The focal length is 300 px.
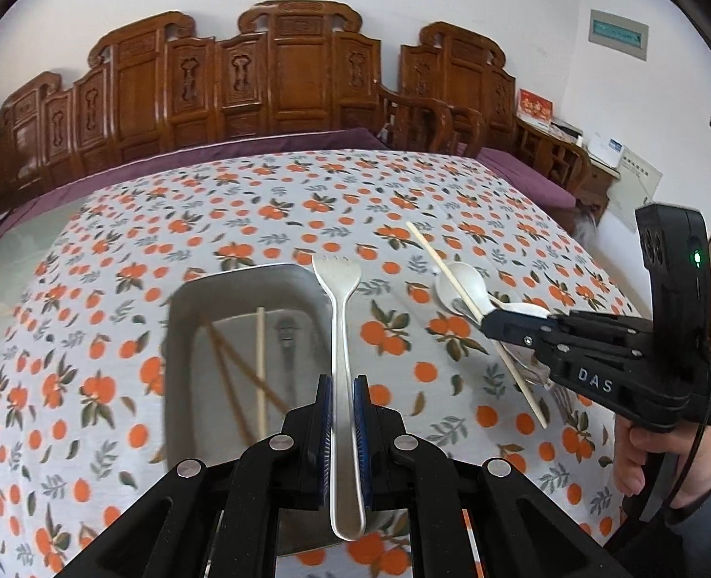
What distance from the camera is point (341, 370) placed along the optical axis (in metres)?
0.13

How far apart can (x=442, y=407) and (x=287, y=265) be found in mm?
175

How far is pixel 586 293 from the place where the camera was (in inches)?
14.50

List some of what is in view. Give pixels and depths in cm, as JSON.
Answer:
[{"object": "white plastic fork", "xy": [340, 320], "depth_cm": 14.8}, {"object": "grey metal tray", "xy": [176, 368], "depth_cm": 18.6}]

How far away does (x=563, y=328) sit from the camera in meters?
0.17

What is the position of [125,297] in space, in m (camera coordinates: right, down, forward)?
(-0.262, 0.004, 0.271)

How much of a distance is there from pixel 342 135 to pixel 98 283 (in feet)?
3.50

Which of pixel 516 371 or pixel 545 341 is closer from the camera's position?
pixel 545 341

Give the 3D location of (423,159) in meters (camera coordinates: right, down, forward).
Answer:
(0.166, -0.316, 0.672)

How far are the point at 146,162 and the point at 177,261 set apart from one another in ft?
3.11

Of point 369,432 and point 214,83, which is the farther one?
point 214,83

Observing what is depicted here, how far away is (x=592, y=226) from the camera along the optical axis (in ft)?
4.54

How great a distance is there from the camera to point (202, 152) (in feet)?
3.08

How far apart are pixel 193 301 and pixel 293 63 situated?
122.4 cm

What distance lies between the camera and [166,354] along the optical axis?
172 millimetres

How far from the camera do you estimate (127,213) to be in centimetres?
40.4

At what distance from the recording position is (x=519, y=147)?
133.2cm

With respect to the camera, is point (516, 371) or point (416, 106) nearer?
point (516, 371)
